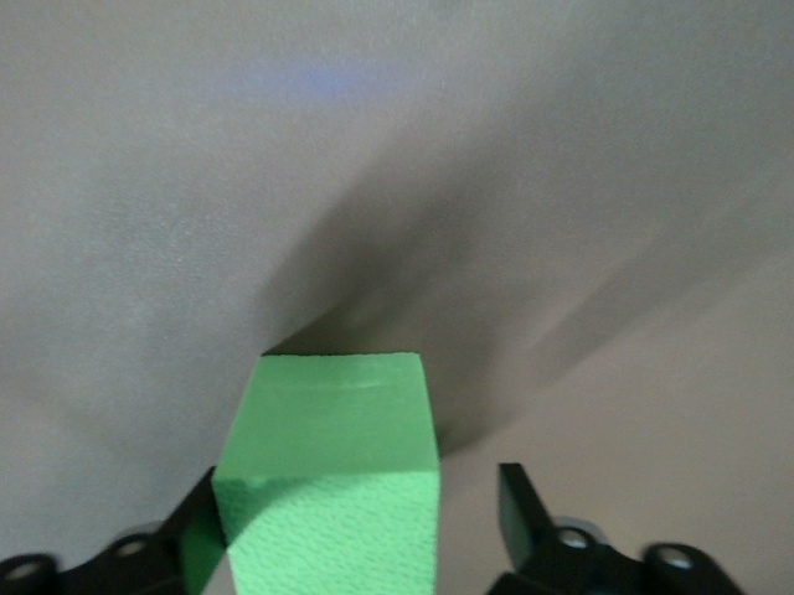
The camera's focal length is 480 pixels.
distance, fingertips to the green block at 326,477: 1.7 inches
